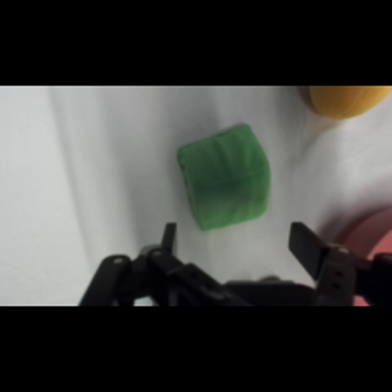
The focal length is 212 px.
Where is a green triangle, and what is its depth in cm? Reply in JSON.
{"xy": [224, 175], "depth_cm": 19.7}
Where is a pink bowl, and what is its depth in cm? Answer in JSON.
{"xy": [378, 245], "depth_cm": 18.7}
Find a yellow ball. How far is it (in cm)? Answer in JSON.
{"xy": [350, 98], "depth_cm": 17.9}
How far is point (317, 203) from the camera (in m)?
0.242
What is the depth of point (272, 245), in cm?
24.8
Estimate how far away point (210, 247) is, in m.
0.246
